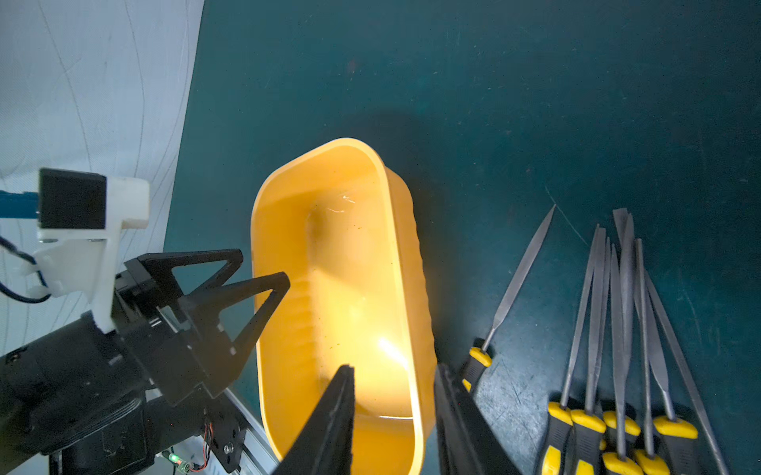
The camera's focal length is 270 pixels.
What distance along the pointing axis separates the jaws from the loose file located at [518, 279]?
103 mm.

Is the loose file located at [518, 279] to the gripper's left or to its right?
Right.

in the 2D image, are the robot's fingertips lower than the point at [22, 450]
No.

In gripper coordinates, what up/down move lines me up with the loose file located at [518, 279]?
Down by 29 mm.

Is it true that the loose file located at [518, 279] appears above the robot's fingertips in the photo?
Yes.

